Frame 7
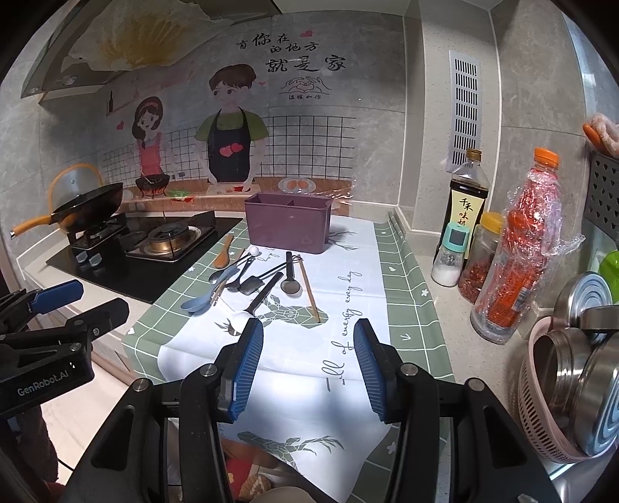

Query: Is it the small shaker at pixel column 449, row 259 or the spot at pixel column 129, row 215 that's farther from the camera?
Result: The spot at pixel column 129, row 215.
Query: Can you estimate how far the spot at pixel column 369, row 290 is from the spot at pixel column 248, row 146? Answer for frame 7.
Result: 22.7 inches.
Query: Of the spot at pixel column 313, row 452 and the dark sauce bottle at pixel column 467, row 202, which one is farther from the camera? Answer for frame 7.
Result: The dark sauce bottle at pixel column 467, row 202.
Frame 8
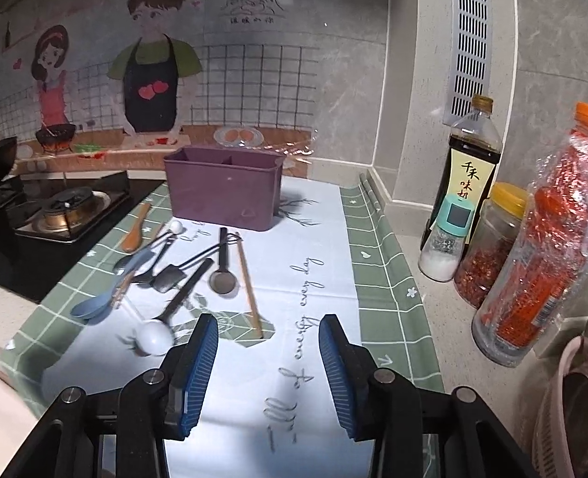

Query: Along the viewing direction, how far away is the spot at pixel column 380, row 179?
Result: 22.2 inches.
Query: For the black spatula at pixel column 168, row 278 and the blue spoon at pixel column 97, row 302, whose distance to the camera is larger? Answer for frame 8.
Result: The black spatula.
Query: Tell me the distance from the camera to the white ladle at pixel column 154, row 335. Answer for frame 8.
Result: 9.7 inches.
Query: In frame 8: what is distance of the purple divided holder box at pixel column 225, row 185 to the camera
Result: 16.4 inches.
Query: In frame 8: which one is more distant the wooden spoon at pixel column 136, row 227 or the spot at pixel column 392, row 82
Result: The spot at pixel column 392, row 82.
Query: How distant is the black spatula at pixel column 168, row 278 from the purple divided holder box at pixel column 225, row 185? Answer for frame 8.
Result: 6.5 inches.
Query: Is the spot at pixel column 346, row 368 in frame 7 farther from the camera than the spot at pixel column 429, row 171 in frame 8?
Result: No.
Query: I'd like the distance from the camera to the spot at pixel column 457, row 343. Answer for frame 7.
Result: 11.4 inches.
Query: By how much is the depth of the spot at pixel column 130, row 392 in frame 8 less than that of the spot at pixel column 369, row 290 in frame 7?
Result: 13.6 inches.
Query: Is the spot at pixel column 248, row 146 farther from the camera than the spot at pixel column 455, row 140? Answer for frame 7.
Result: Yes.
